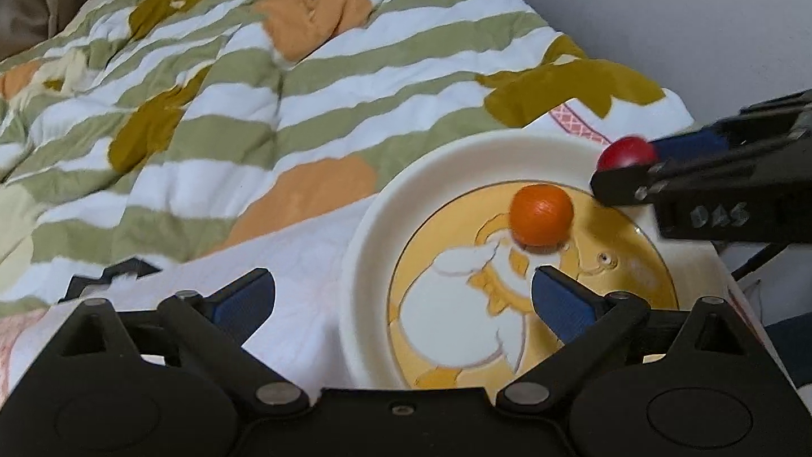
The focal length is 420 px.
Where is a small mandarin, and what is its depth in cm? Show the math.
Location: (539, 207)
Endpoints: (541, 183), (541, 246)
Size in pixels = 246 - 183 = 63 px
Real size ≈ 3.4 cm
Distance from the camera = focal length · real size / size in pixels = 420 · 3.4 / 63 = 22.7 cm
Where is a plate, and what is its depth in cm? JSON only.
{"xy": [436, 278], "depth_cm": 21.8}
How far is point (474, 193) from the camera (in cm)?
24.7
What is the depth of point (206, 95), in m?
0.54
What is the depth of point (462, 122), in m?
0.47
